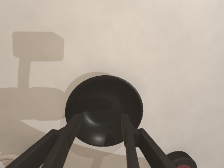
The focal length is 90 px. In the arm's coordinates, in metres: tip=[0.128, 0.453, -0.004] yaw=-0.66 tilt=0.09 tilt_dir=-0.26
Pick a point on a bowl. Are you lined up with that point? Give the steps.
Bowl: at (103, 109)
Going straight down, the gripper lands at: (101, 107)
Offset right in the picture: about 0.005 m
Offset up in the picture: about -0.005 m
Picture right, in the arm's axes = (cos(yaw), sin(yaw)) = (cos(-0.66), sin(-0.66)) = (0.790, -0.613)
Picture up, in the arm's axes = (-sin(yaw), cos(yaw)) = (0.613, 0.790)
Move = offset right * picture right + offset up * picture up = 0.005 * (0.790, -0.613) + (-0.005) * (0.613, 0.790) = (0.001, -0.007) m
Goal = tip + move = (0.128, 0.453) + (0.001, -0.007) = (0.129, 0.446) m
Length of the move = sqrt(0.001^2 + (-0.007)^2) = 0.007 m
Lined up (within 0.02 m)? 0.007 < 0.02, so yes
